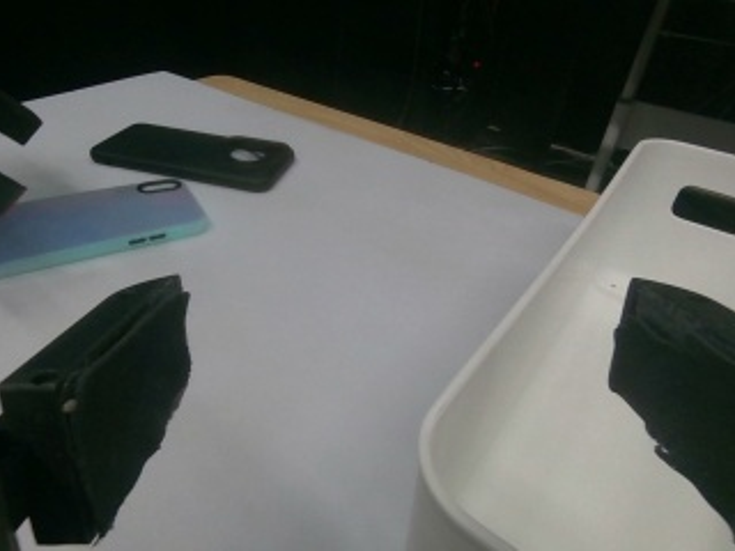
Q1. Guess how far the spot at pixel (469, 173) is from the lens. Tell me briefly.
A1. The estimated depth of the spot at pixel (469, 173) from the camera is 49.7 cm.

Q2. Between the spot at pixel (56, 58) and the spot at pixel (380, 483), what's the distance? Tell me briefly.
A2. distance from the spot at pixel (56, 58) to the spot at pixel (380, 483) is roughly 123.1 cm

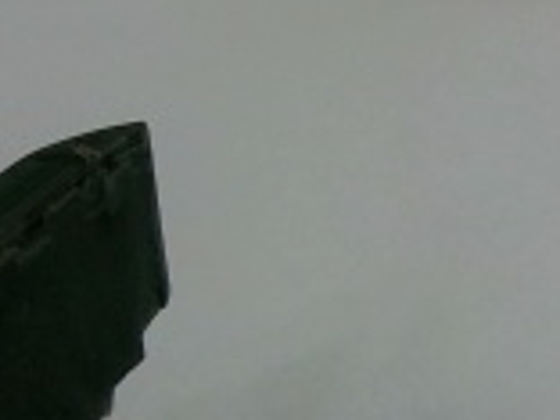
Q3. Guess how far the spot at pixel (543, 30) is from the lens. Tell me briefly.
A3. The estimated depth of the spot at pixel (543, 30) from the camera is 27.2 cm.

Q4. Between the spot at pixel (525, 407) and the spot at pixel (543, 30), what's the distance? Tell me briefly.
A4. distance from the spot at pixel (525, 407) to the spot at pixel (543, 30) is roughly 15.7 cm

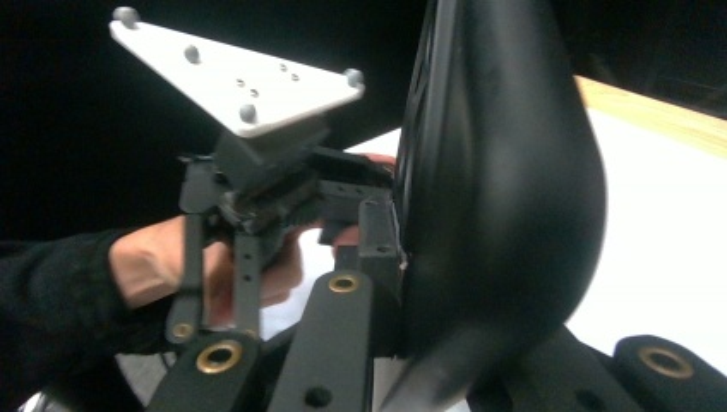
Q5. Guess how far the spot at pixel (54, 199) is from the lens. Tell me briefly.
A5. The estimated depth of the spot at pixel (54, 199) from the camera is 64.3 cm.

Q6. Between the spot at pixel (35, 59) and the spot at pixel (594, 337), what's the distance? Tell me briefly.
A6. distance from the spot at pixel (35, 59) to the spot at pixel (594, 337) is roughly 79.3 cm

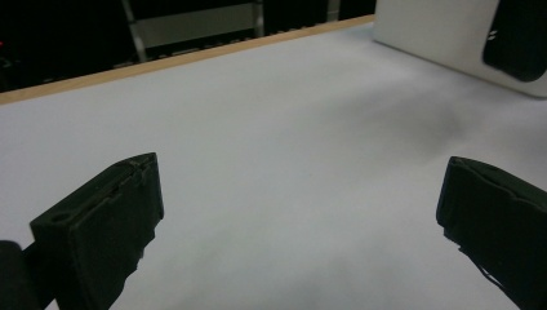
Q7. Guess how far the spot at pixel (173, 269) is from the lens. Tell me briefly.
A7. The estimated depth of the spot at pixel (173, 269) from the camera is 16.8 cm.

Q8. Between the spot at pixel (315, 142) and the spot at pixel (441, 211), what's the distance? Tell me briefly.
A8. distance from the spot at pixel (315, 142) to the spot at pixel (441, 211) is roughly 17.6 cm

